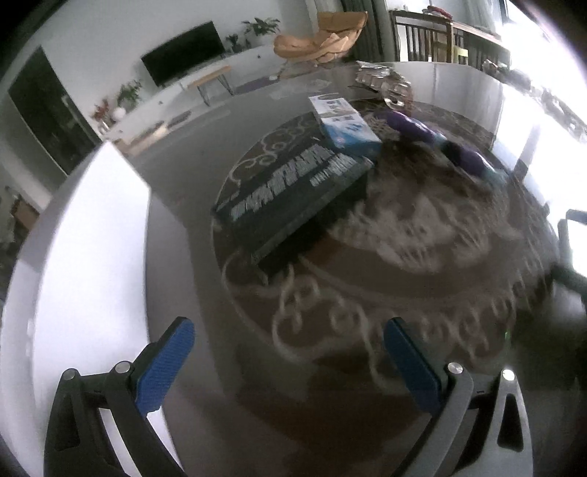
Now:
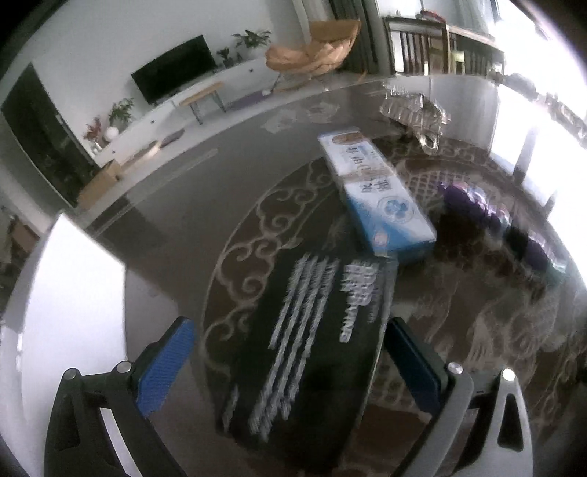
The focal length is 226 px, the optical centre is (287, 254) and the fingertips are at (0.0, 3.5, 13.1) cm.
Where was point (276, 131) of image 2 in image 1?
[278, 98]
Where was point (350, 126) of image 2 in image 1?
[333, 91]
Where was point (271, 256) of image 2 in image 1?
[269, 162]
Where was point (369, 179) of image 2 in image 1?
[339, 115]
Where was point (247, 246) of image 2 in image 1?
[253, 160]
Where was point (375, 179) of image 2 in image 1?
[343, 115]
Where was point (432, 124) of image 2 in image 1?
[394, 87]
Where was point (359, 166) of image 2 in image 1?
[334, 109]
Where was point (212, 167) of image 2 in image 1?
[221, 123]
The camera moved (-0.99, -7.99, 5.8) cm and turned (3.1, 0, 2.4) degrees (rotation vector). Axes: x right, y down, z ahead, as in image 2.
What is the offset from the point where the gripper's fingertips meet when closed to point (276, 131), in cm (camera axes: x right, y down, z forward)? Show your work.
Match in image 1: (278, 98)
Lens distortion: too large to triangulate
Depth by eye ≈ 26.8 cm
Right of the camera ≈ -1.4 cm
Down from the camera ≈ -16.2 cm
From the fingertips = (right, down, depth) - fingertips = (-1.4, -16.2, 26.8) - (0.0, 3.5, 13.1) = (-1.4, -19.7, 13.7) cm
Is that point where the fingertips would close? no
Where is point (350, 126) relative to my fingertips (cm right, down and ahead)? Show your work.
Match in image 1: (333, 91)
Lens distortion: too large to triangulate
Depth by eye ≈ 23.2 cm
Right of the camera ≈ 7.5 cm
Down from the camera ≈ -15.3 cm
From the fingertips = (right, down, depth) - fingertips = (7.5, -15.3, 23.2) - (0.0, 3.5, 13.1) = (7.5, -18.8, 10.1) cm
Is that point where the fingertips would close? no
